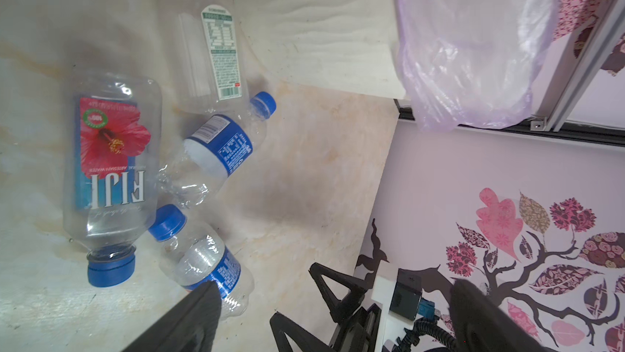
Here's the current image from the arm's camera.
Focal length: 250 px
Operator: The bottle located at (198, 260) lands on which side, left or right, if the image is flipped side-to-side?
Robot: right
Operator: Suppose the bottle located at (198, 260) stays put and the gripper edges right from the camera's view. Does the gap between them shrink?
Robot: no
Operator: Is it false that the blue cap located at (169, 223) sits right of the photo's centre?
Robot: yes
